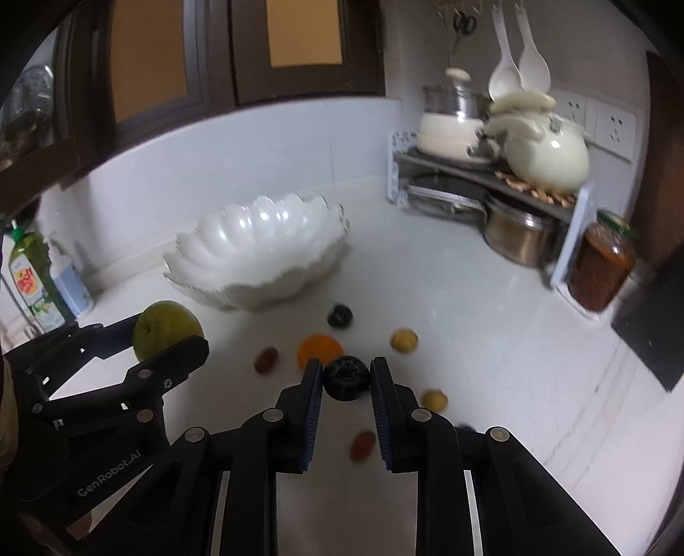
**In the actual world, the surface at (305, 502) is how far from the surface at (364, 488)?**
approximately 1.9 inches

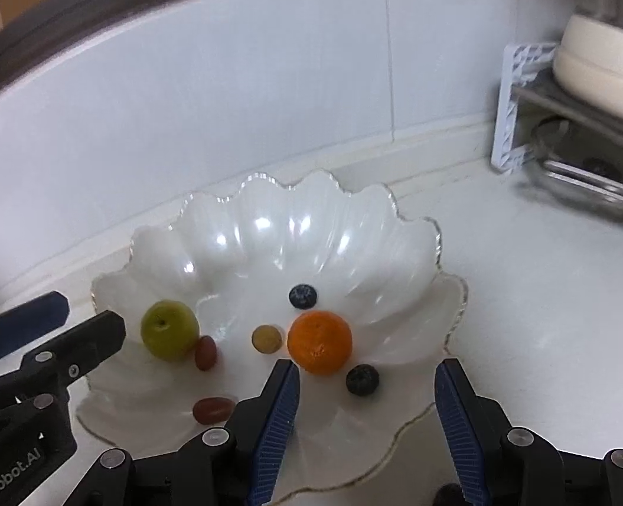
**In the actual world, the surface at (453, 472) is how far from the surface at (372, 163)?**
approximately 12.5 inches

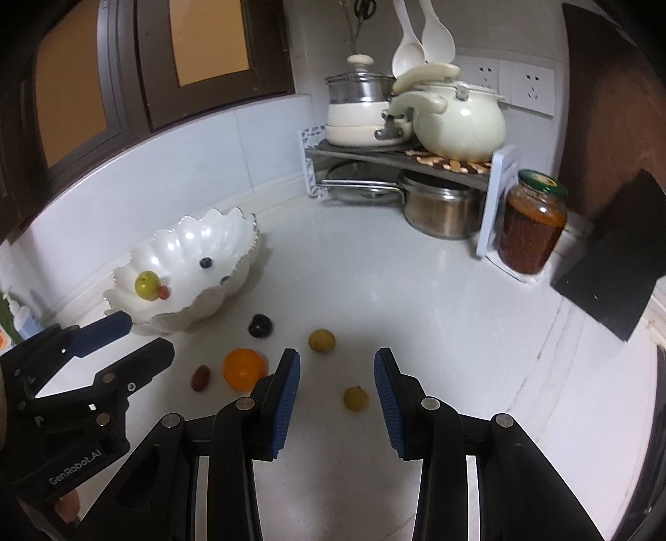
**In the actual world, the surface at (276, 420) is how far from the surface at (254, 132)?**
approximately 21.7 inches

